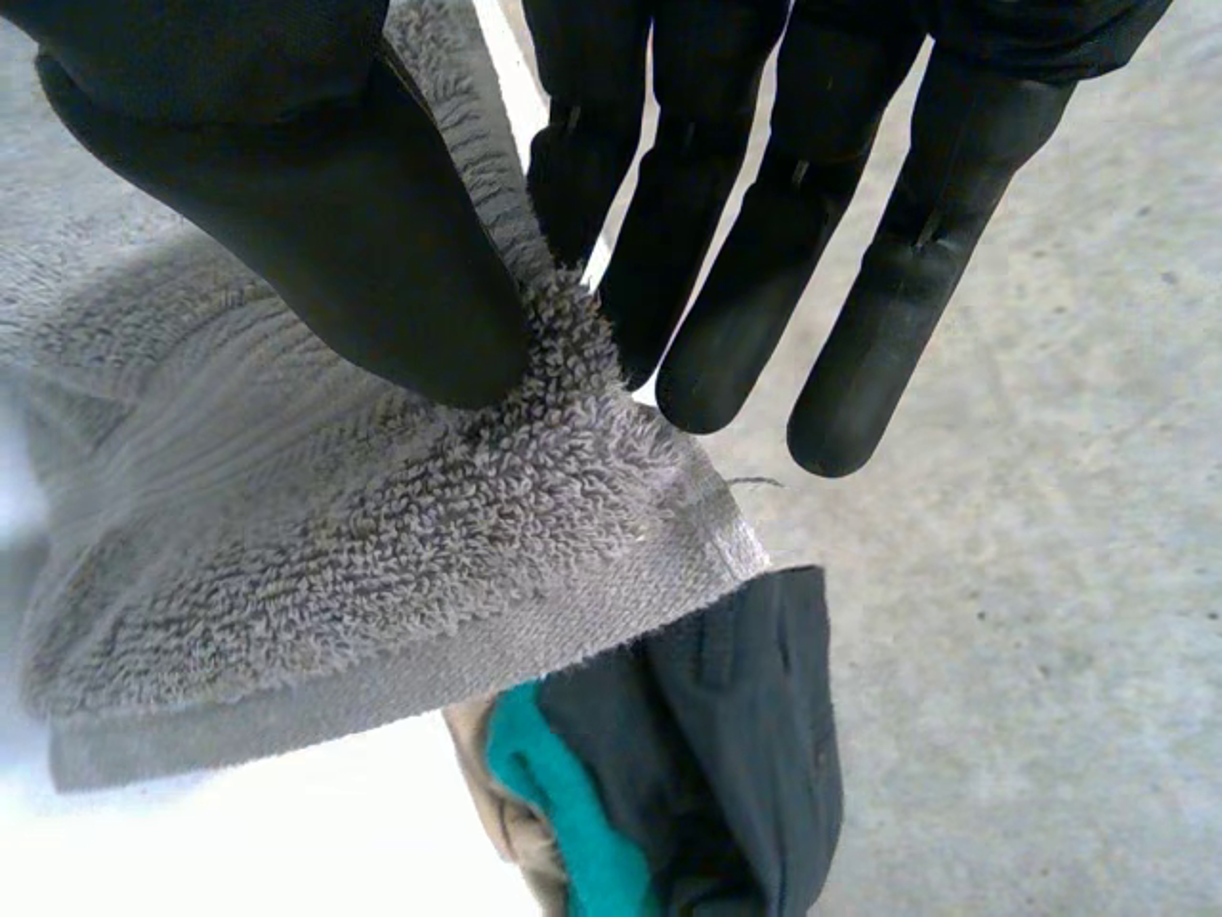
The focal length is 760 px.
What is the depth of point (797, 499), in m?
0.790
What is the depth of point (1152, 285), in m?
0.608
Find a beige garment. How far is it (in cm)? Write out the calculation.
Location: (520, 831)
Opposite edges: (481, 821), (525, 803)
Size in pixels = sqrt((525 - 481)^2 + (821 - 803)^2) = 48 px
True size ≈ 2.7 cm
Depth = focal length * true size / size in pixels = 760 * 2.7 / 48 = 42.8 cm
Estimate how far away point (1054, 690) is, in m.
0.717
